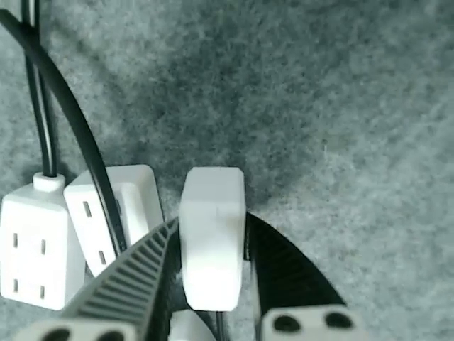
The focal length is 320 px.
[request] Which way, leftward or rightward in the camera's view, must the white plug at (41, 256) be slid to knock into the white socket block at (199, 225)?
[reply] Rightward
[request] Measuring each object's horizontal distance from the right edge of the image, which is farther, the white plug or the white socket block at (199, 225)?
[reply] The white plug
